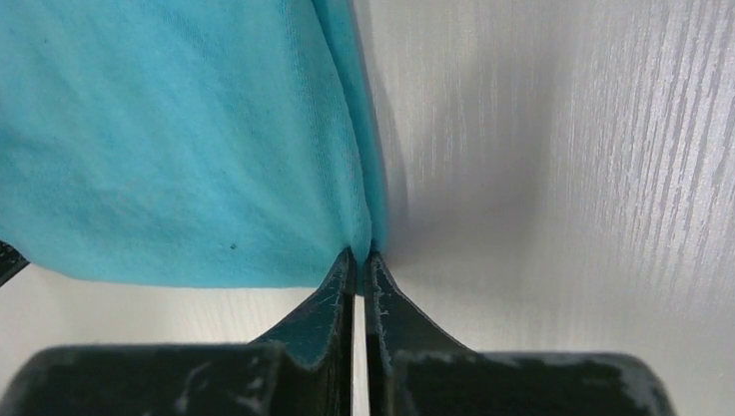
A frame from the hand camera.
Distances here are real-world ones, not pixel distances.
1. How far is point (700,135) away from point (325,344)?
around 0.097 m
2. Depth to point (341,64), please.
around 0.122 m
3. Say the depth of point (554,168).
around 0.114 m
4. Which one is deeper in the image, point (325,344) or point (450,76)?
point (450,76)
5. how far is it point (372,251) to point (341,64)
around 0.059 m
